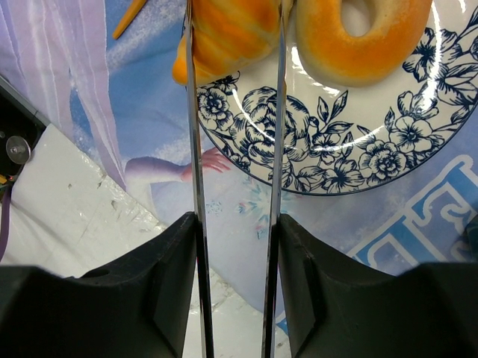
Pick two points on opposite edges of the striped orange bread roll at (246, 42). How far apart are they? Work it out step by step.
Actual size ≈ 5.4 cm
Edge pixels: (193, 42), (277, 42)
Size in the image = 277 - 193 = 84 px
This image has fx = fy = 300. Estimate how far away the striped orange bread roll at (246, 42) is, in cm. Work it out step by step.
Distance = focal length * actual size / size in the image = 300 * 5.4 / 84 = 19.3 cm
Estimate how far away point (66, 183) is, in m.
0.302
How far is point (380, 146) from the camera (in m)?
0.224
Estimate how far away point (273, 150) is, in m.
0.242
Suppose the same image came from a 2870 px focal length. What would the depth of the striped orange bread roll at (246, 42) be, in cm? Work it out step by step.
Distance = focal length * actual size / size in the image = 2870 * 5.4 / 84 = 184.5 cm
